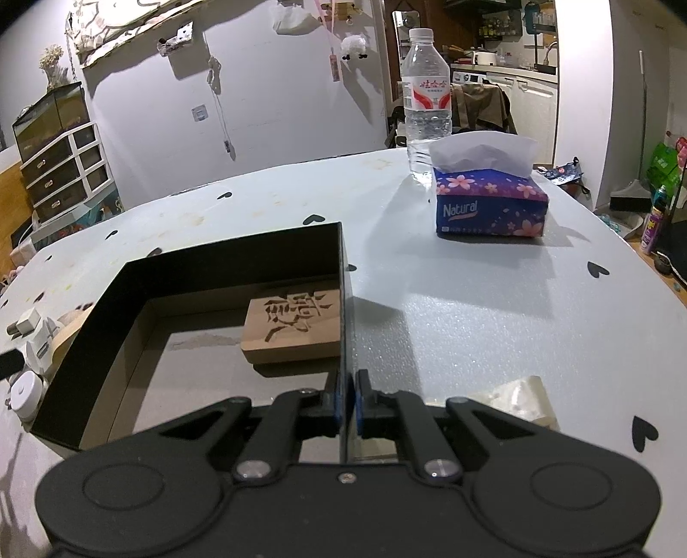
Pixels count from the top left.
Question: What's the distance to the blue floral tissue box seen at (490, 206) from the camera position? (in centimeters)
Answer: The camera is 27.8 centimeters from the blue floral tissue box seen at (490, 206).

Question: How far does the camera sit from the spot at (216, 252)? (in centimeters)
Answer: The camera is 23.4 centimeters from the spot at (216, 252).

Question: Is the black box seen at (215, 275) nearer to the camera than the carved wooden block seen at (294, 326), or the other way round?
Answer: It looks like the carved wooden block is nearer.

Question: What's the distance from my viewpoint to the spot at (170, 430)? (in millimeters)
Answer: It's roughly 64 millimeters from the lens.

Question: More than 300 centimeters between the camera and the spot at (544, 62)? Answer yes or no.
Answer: No

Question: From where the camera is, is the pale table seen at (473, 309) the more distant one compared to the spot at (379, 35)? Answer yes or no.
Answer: No

